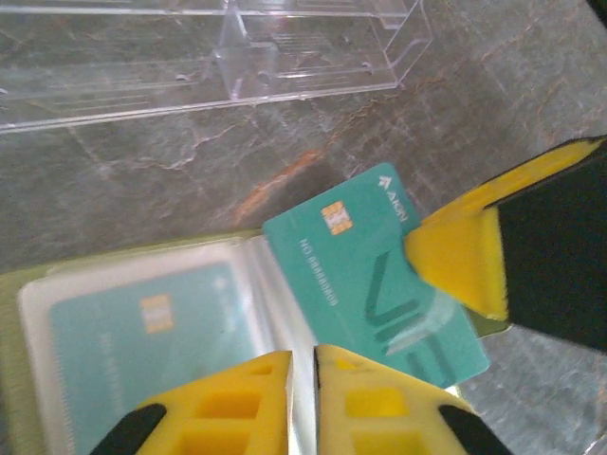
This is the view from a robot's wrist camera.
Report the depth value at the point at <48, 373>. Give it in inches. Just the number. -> 4
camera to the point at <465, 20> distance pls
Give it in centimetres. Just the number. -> 25
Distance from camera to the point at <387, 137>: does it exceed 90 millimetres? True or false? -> true
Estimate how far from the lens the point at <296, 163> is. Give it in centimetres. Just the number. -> 17
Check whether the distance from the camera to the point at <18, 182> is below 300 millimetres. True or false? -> true
